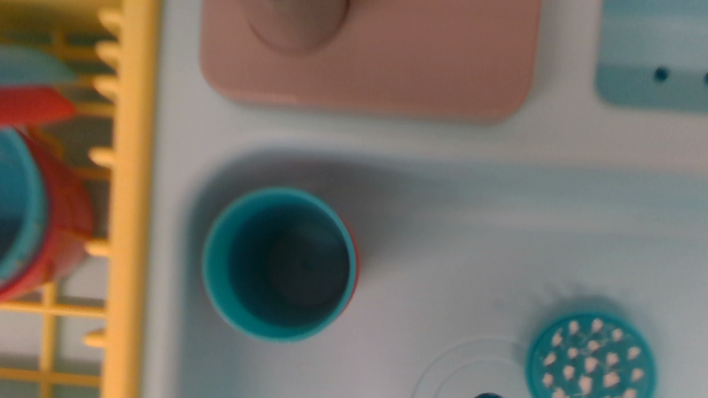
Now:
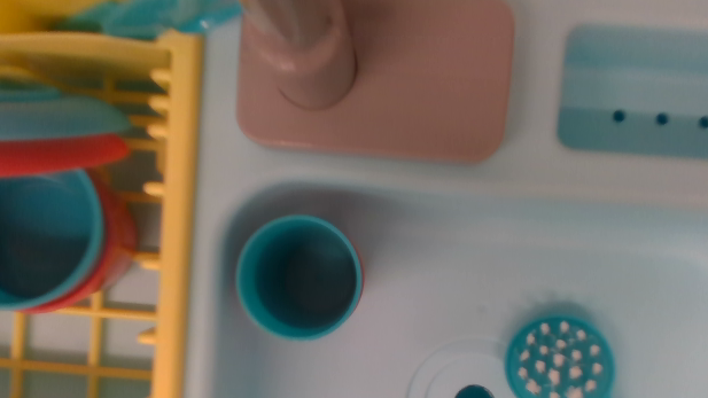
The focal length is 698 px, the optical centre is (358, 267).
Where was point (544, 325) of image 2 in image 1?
[573, 323]
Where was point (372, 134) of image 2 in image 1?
[368, 86]
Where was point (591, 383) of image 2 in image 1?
[631, 392]
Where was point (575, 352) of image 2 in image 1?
[610, 355]
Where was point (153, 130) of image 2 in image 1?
[101, 84]
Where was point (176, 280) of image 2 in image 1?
[128, 268]
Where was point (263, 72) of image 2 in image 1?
[233, 8]
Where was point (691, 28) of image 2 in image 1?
out of view
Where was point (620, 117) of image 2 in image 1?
[663, 75]
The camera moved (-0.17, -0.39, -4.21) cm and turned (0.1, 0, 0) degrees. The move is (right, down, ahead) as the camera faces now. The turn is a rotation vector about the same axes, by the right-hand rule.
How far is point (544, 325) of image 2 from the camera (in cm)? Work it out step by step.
In image 1: (573, 323)
Lens distortion: small
With the camera's turn undone = (573, 323) rotated by (-0.1, 0, 0) degrees = (573, 324)
Parallax in x = 573 − 544 = 29 px
Pixels from centre = 573 − 358 = 215 px
Depth = (focal length × move right − pixels from centre × move ahead) ÷ parallax = (698 × (-0.17) − 215 × (-4.21)) ÷ 29 = (-118.66 − (-905.15)) ÷ 29 = 786.49 ÷ 29 = 27.1 cm
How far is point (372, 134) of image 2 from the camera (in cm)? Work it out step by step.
In image 1: (368, 86)
Lens distortion: small
With the camera's turn undone = (368, 86) rotated by (-0.1, 0, 0) degrees = (368, 87)
Parallax in y = 87 − 134 = -47 px
Pixels from centre = 87 − 267 = -180 px
Depth = (focal length × move down − pixels from centre × move ahead) ÷ parallax = (698 × (-0.39) − (-180) × (-4.21)) ÷ (-47) = (-272.22 − 757.8) ÷ (-47) = -1030.02 ÷ (-47) = 21.9 cm
